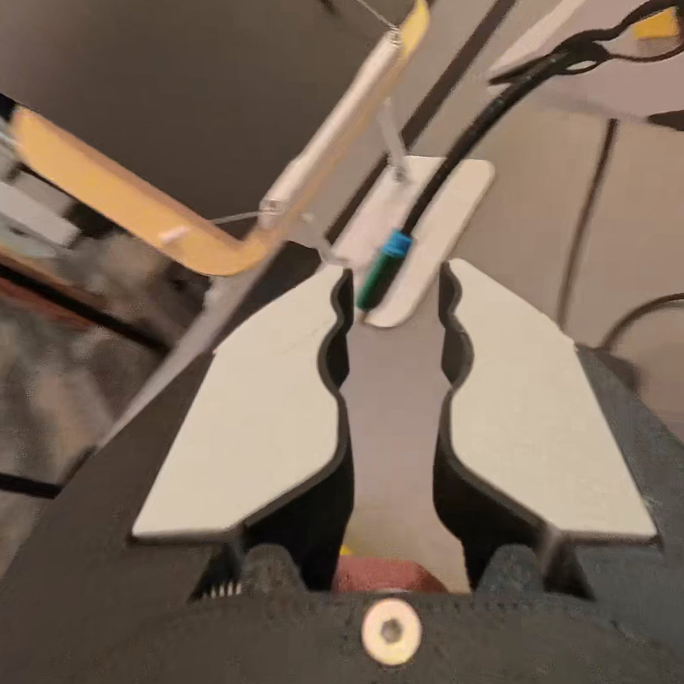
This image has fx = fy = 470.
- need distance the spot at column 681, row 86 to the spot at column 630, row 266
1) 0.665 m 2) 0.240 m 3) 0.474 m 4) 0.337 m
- 2
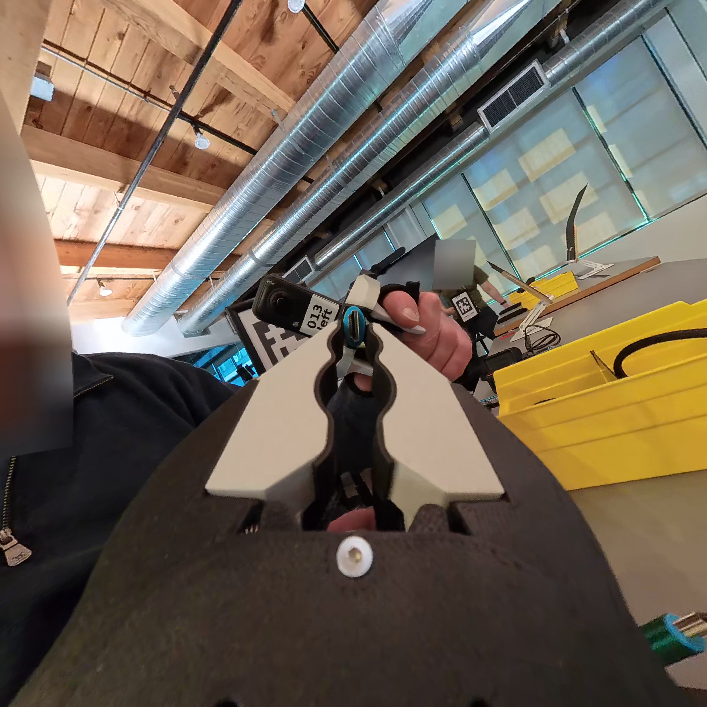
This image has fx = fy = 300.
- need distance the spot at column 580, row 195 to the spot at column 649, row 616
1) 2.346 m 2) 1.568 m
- 1
